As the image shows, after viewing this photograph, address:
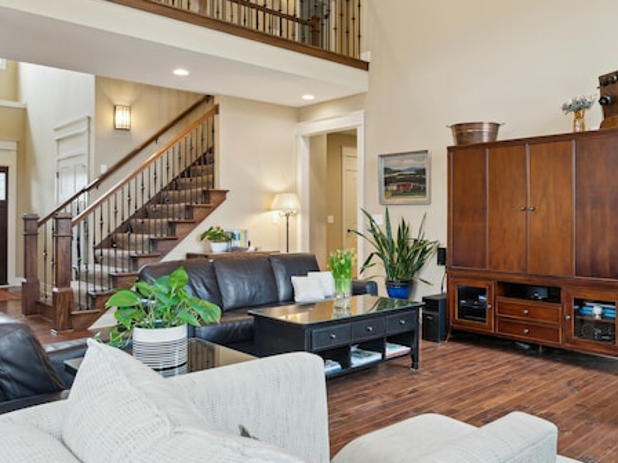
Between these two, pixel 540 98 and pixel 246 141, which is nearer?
pixel 540 98

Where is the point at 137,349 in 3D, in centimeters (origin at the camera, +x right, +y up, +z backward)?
(-68, -47, -219)

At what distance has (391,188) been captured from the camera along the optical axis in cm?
651

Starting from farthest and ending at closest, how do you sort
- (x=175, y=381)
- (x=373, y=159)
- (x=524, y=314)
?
(x=373, y=159) > (x=524, y=314) > (x=175, y=381)

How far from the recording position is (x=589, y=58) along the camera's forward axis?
4.71 metres

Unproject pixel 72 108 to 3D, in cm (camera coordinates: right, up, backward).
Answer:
(-352, 185, -814)

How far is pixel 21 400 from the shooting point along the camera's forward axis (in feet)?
6.49

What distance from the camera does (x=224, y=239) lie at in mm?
6794

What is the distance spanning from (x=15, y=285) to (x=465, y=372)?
8.46 meters

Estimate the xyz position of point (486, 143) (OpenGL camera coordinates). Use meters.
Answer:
(1.64, 0.81, -4.87)

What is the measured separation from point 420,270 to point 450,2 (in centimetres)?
304

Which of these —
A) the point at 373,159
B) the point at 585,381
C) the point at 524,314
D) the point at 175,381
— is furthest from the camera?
the point at 373,159

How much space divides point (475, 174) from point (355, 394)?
8.07 ft

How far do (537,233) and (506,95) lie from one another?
1.60 meters

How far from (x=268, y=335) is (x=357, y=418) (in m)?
0.94

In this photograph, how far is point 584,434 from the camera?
298 cm

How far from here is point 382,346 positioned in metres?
4.04

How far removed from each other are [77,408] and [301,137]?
6.82m

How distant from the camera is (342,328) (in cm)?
374

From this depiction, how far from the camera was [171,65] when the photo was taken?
5.52m

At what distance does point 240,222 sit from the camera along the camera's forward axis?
7304 millimetres

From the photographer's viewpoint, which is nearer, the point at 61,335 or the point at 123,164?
the point at 61,335

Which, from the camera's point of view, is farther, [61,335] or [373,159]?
[373,159]
